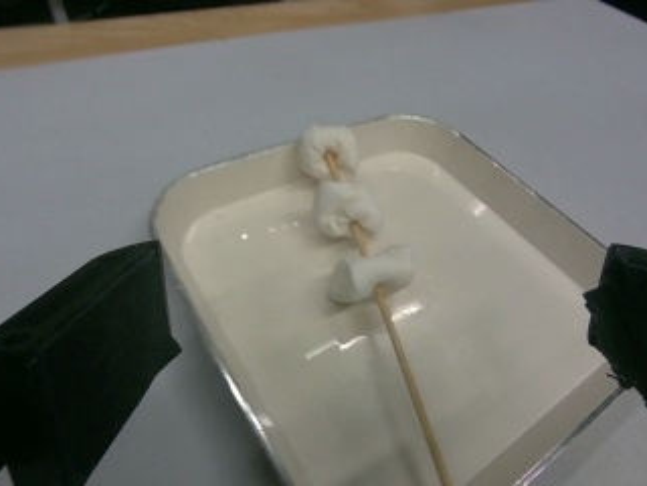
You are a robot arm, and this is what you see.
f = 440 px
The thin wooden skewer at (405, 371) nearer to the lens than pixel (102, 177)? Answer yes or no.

Yes.

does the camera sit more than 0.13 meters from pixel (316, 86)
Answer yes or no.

Yes.

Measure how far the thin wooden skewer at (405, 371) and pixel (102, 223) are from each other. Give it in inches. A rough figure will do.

5 inches.

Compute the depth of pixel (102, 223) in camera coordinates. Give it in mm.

179 millimeters.

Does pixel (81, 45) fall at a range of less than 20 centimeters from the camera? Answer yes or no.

No.

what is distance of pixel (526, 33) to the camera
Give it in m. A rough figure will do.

0.36 meters.

